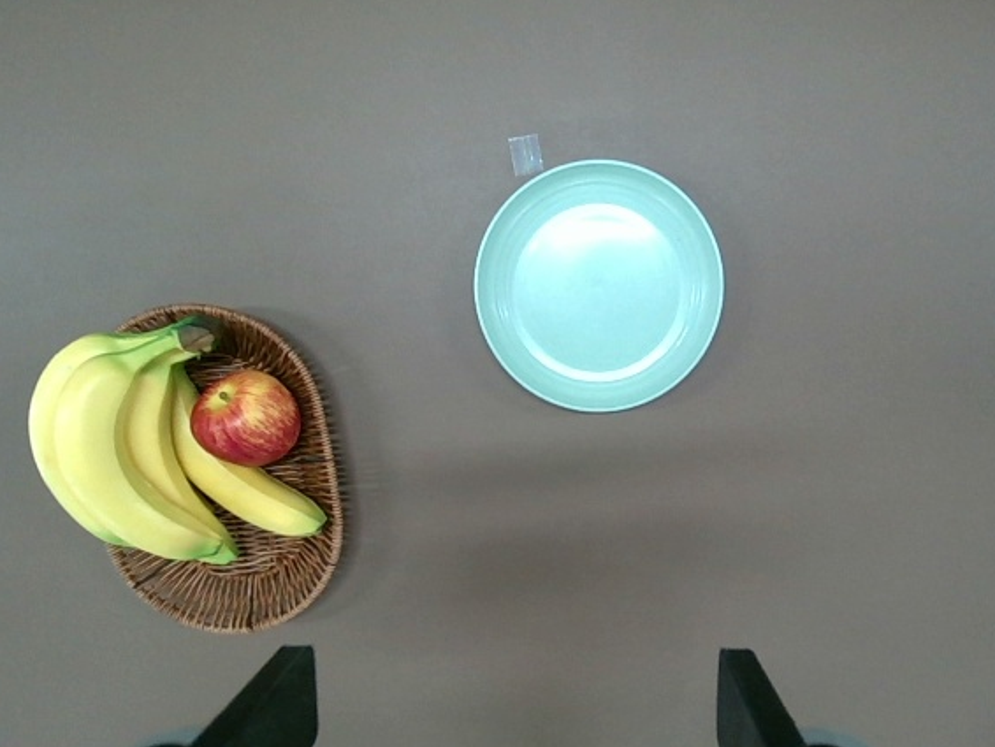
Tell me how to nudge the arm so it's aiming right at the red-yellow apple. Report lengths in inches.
Left 9.2 in, up 0.7 in.
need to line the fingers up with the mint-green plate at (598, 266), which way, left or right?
Right.
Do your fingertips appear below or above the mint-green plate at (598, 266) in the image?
Below.
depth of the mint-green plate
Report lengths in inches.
Around 22.0 in.
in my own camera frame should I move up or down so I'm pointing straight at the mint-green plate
Up.
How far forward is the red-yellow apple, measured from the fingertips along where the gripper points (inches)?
Around 14.2 in.
